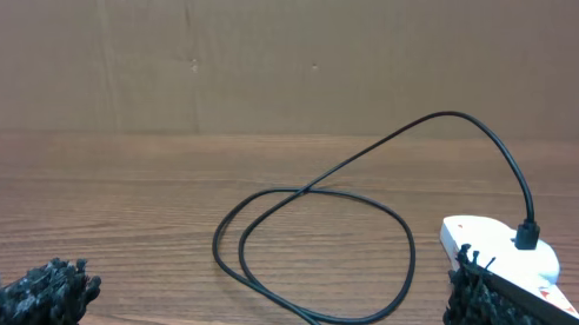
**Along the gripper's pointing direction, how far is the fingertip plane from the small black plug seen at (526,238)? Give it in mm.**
160 mm

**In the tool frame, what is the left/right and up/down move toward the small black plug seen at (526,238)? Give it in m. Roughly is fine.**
0.19 m right and 0.11 m down

